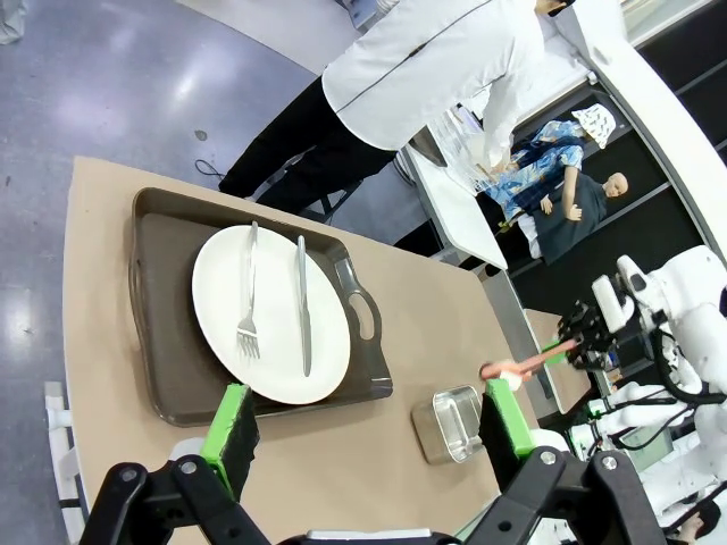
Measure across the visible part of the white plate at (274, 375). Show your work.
Actual span ≈ 25.3 cm
Edges: (203, 247), (339, 383)
Apparent span = √((339 - 203)² + (383 - 247)²) = 192 px
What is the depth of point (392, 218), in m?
2.886
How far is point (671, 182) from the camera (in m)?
3.391
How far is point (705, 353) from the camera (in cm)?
44.9
